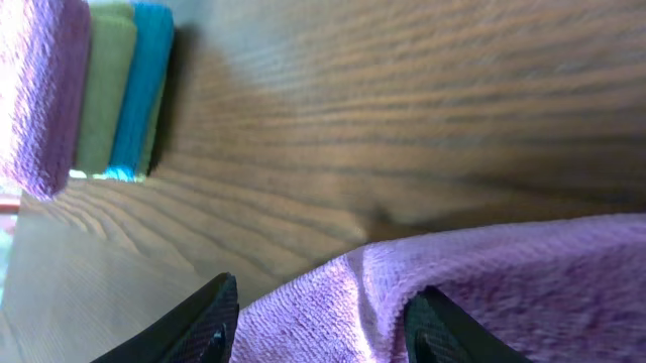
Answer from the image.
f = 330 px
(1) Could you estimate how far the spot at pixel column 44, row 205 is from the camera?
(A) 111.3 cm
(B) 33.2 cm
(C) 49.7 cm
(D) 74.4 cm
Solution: (C) 49.7 cm
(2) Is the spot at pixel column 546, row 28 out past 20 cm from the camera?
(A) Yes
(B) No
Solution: (B) No
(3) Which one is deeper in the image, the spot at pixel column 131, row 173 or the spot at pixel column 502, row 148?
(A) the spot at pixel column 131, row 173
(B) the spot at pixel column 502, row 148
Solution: (A) the spot at pixel column 131, row 173
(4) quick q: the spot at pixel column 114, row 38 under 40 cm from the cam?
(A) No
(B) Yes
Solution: (B) Yes
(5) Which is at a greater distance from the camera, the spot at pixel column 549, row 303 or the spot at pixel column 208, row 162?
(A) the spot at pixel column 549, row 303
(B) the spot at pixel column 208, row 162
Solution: (B) the spot at pixel column 208, row 162
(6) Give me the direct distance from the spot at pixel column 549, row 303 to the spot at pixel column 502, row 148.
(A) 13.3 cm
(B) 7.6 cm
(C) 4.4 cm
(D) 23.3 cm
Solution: (C) 4.4 cm
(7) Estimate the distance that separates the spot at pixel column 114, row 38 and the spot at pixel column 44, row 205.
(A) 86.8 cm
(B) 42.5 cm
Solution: (B) 42.5 cm
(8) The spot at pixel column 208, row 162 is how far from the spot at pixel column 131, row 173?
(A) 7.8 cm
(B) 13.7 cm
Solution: (A) 7.8 cm
